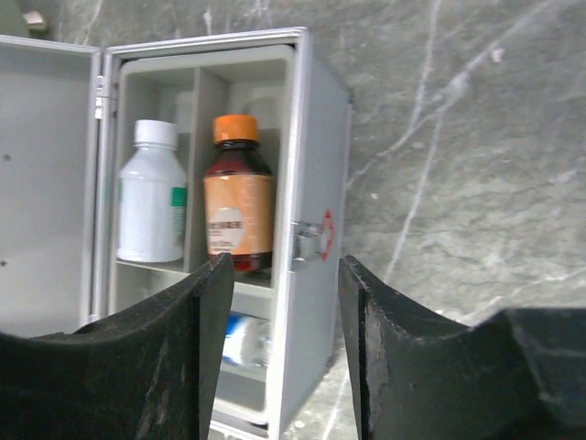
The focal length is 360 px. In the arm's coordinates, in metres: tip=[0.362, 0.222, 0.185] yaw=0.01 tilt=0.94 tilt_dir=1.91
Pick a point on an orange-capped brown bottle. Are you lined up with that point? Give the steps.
Orange-capped brown bottle: at (239, 182)
Going straight down, the gripper lands at: (377, 235)
Offset right in the picture ≈ -0.059 m
Offset up in the picture ≈ 0.037 m
Picture right, in the arm's axes = (cos(yaw), sin(yaw)) = (cos(0.01), sin(0.01)) = (1.000, 0.010)
Picture up, in the arm's axes = (-sin(yaw), cos(yaw)) = (-0.010, 1.000)
Move = offset right × picture right + offset up × picture up = -0.059 × (1.000, 0.010) + 0.037 × (-0.010, 1.000) = (-0.059, 0.036) m
Goal = tip + move = (0.362, 0.222) + (-0.059, 0.036) = (0.303, 0.258) m
Distance to move = √((-0.059)² + 0.036²) = 0.069 m
Lined up (within 0.02 m)? 0.069 ≥ 0.02, so no
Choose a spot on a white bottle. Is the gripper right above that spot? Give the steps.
White bottle: at (153, 181)
Going straight down, the gripper lands at: (377, 235)
Offset right in the picture ≈ -0.129 m
Offset up in the picture ≈ 0.040 m
Picture right, in the arm's axes = (cos(yaw), sin(yaw)) = (cos(0.01), sin(0.01)) = (1.000, 0.010)
Picture up, in the arm's axes = (-sin(yaw), cos(yaw)) = (-0.010, 1.000)
Move = offset right × picture right + offset up × picture up = -0.129 × (1.000, 0.010) + 0.040 × (-0.010, 1.000) = (-0.129, 0.039) m
Goal = tip + move = (0.362, 0.222) + (-0.129, 0.039) = (0.233, 0.261) m
Distance to move = √((-0.129)² + 0.039²) = 0.135 m
Lined up (within 0.02 m)? 0.135 ≥ 0.02, so no
